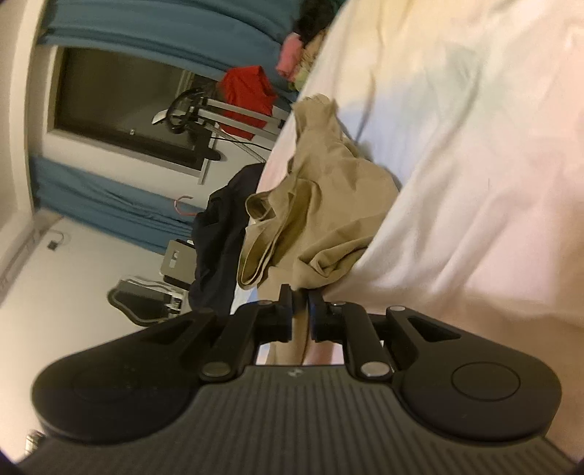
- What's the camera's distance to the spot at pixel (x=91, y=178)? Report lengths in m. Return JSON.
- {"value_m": 1.66}
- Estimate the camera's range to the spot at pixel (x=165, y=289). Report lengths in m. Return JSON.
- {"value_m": 1.90}
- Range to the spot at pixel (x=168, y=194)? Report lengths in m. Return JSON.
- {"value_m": 1.93}
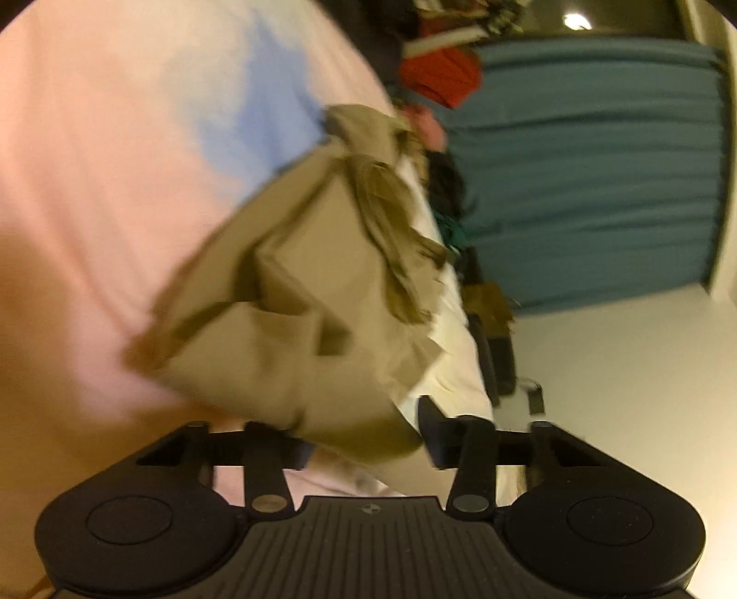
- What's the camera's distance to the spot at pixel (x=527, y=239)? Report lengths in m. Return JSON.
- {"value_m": 1.74}
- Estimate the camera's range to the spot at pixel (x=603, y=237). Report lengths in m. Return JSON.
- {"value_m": 1.61}
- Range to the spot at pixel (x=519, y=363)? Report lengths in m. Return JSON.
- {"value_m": 1.90}
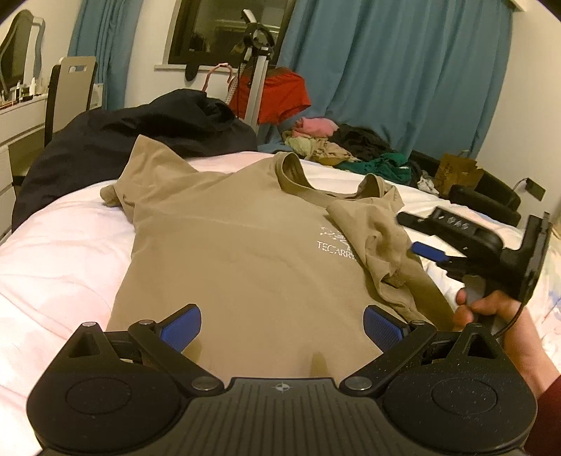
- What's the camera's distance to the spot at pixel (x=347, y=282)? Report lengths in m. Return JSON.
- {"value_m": 0.30}
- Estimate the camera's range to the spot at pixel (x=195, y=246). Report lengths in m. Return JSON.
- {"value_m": 0.26}
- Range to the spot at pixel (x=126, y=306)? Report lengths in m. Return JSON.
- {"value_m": 0.19}
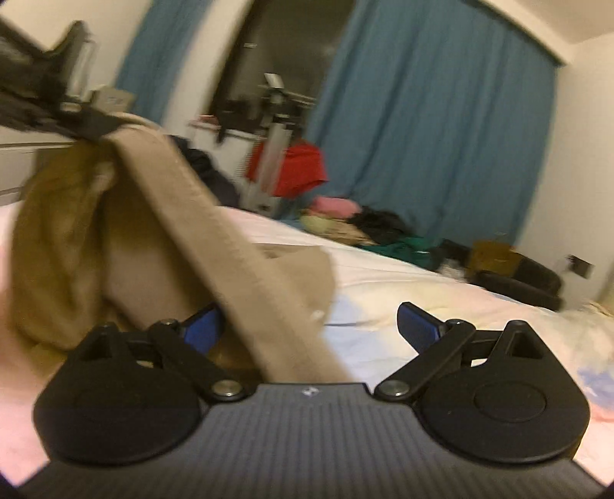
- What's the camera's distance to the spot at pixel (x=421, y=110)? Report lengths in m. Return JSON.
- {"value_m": 1.50}
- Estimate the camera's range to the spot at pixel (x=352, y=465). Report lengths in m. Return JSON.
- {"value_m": 0.04}
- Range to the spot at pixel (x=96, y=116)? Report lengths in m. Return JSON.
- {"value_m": 0.11}
